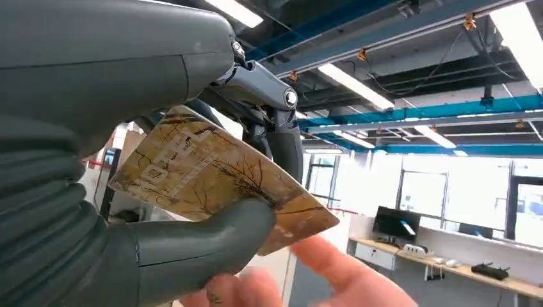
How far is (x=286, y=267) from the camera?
0.460 meters

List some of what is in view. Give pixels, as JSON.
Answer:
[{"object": "tan card", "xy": [212, 180]}]

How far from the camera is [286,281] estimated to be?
461mm
